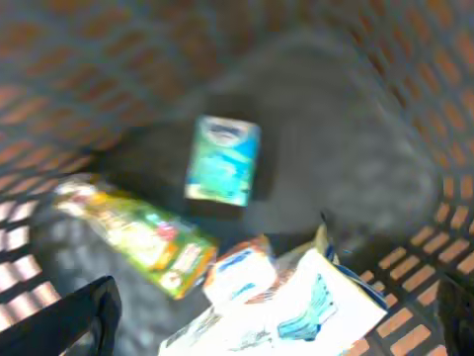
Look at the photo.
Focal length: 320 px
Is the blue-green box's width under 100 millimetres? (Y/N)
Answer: Y
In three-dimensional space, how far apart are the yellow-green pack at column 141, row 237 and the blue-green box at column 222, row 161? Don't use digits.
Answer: one hundred two millimetres
